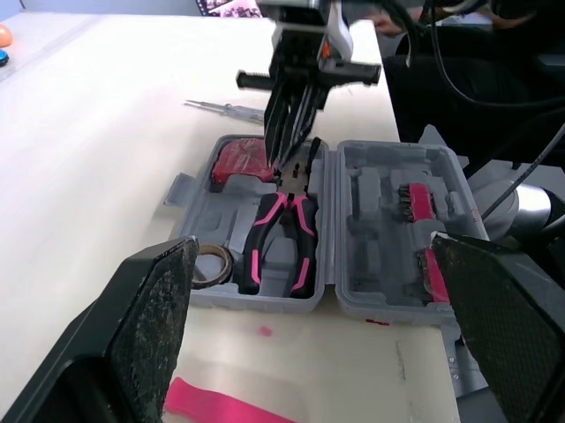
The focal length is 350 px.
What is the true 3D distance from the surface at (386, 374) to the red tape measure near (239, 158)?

~23.2 cm

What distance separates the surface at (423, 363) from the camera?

~22.2 cm

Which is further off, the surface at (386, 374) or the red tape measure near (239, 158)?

the red tape measure near (239, 158)

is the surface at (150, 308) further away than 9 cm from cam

no

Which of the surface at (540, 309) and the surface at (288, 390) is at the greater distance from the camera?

the surface at (288, 390)

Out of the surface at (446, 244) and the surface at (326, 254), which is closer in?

the surface at (446, 244)

